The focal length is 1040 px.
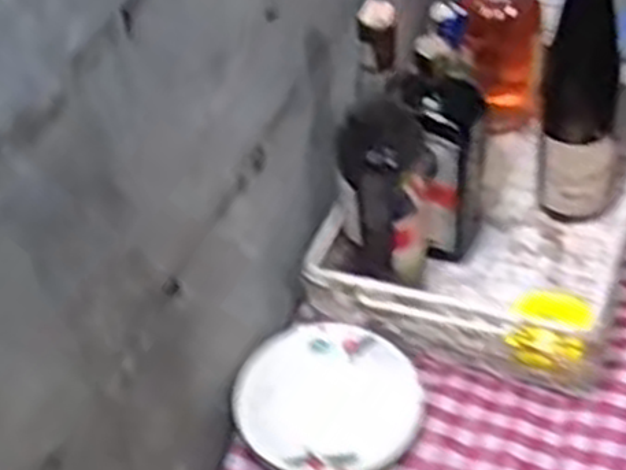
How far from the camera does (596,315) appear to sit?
2.733ft

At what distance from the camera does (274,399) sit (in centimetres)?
85.0

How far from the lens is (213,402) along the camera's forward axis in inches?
32.82

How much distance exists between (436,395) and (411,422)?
36 mm

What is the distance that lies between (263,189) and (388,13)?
17.2cm

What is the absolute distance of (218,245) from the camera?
31.13 inches

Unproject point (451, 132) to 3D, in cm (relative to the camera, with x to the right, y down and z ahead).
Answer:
(11.6, -8.6, 86.9)

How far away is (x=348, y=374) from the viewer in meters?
0.867

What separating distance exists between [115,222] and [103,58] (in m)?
0.102

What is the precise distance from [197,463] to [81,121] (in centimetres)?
35.1

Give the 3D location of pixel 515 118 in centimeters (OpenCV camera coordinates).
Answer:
(21.3, -12.2, 108.3)

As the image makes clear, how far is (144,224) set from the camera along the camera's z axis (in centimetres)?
67.2

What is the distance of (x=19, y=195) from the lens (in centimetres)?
56.2

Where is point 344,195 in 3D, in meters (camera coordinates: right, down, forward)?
(0.026, -0.032, 0.851)

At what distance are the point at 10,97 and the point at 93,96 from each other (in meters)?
0.067

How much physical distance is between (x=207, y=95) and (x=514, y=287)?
35.9 centimetres

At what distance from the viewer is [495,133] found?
1089 mm

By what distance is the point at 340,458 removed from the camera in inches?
32.01
